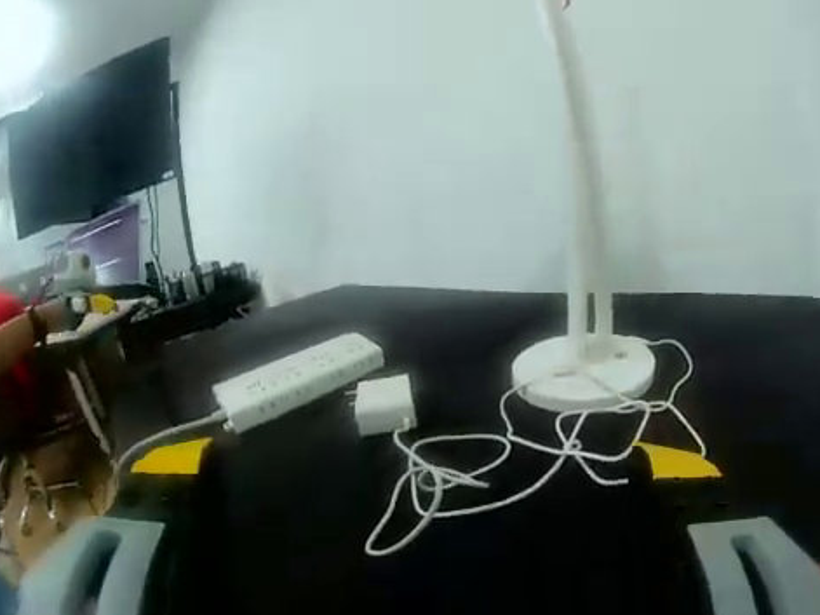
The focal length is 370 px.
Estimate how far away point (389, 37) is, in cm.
74.7
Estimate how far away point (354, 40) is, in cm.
82.1
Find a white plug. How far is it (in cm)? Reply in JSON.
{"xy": [383, 405], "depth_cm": 29.9}
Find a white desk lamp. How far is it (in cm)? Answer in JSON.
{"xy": [580, 175], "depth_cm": 29.6}
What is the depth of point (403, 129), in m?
0.80
